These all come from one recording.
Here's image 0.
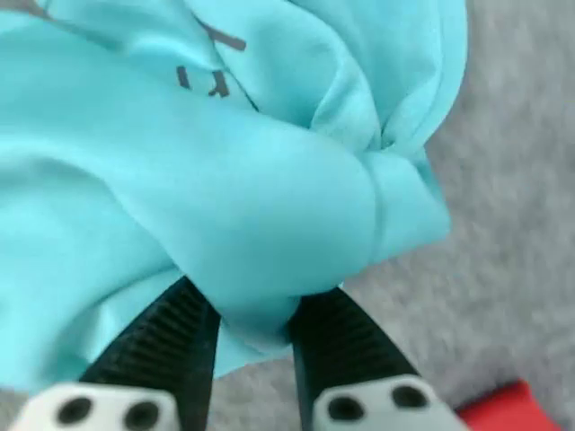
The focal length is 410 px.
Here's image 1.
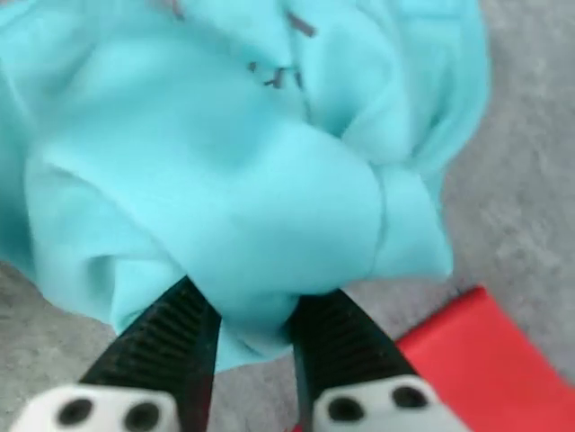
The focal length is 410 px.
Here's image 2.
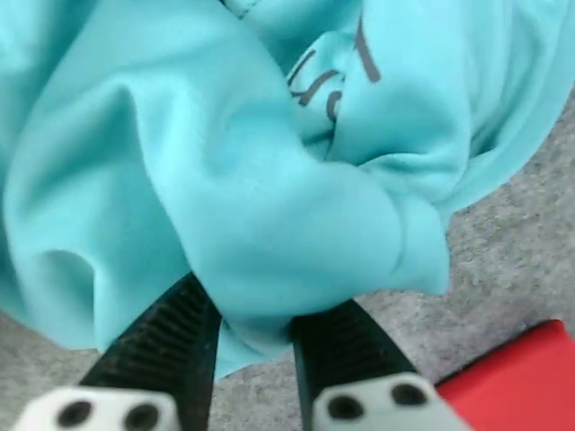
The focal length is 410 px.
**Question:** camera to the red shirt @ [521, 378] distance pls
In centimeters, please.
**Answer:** Roughly 16.6 cm.

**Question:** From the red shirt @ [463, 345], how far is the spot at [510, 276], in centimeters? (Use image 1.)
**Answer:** Around 4.3 cm, point to point.

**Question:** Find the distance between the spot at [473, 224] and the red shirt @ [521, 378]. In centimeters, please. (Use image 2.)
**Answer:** Around 7.0 cm, point to point.

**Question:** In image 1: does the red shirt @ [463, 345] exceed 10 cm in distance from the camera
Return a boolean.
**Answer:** true

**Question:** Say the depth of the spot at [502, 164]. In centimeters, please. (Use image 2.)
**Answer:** It's roughly 13.0 cm from the lens.

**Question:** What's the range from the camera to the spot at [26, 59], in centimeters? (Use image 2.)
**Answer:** It's about 12.2 cm away.

